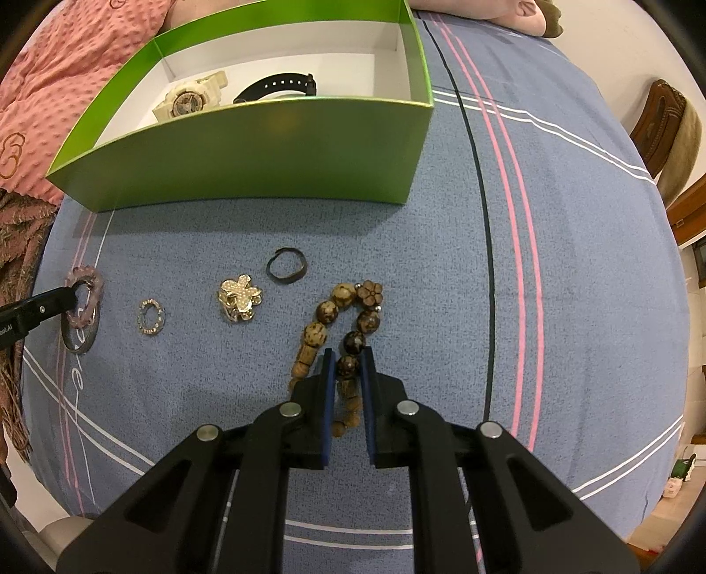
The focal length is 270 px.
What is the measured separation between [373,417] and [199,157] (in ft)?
0.463

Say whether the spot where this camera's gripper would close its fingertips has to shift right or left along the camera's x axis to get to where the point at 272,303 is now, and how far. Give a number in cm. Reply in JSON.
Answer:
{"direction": "left", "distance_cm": 4.1}

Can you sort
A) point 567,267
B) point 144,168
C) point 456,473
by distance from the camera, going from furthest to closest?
point 567,267 > point 144,168 > point 456,473

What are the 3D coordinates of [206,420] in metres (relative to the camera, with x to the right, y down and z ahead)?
(-0.078, 0.073, 0.121)

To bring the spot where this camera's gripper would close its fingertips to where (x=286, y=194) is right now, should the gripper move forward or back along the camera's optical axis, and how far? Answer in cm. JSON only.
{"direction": "forward", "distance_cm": 1.9}

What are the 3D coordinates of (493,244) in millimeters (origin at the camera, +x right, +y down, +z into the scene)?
(86, -26, 144)

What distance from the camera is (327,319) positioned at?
130 millimetres

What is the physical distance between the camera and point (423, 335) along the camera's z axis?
5.18 inches

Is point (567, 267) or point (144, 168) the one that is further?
point (567, 267)

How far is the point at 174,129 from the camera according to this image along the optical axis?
90mm

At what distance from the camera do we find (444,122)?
0.558ft

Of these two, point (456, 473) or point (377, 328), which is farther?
point (377, 328)

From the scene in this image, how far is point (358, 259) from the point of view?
143 mm

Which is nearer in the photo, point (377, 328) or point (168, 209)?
point (377, 328)

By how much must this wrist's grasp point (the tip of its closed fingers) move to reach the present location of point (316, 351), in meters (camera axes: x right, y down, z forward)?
(-0.017, -0.006, -0.002)

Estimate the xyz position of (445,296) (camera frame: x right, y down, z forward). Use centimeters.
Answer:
(5.1, 0.4, 13.6)

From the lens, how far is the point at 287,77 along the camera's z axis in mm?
161

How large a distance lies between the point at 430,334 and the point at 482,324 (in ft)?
0.100

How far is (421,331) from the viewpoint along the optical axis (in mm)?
132

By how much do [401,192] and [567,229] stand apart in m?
0.130

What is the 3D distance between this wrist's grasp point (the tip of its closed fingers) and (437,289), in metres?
0.058

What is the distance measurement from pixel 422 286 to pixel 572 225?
13.5 centimetres

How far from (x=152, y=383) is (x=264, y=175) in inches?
5.51

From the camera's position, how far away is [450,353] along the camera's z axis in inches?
5.07

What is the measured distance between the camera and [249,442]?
2.47 inches

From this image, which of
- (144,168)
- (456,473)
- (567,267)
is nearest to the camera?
(456,473)

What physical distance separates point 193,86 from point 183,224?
0.117 m
